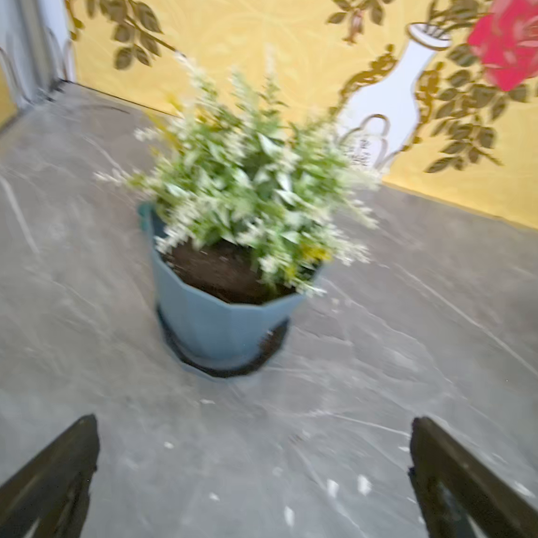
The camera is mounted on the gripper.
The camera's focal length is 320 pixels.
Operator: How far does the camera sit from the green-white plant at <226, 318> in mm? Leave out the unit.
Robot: 203
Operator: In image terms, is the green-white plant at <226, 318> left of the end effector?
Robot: Yes.
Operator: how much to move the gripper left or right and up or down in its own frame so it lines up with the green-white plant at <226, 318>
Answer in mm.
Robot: left 15; down 37
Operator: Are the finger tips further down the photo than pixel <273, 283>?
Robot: Yes.
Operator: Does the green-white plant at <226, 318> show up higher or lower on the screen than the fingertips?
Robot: Higher.
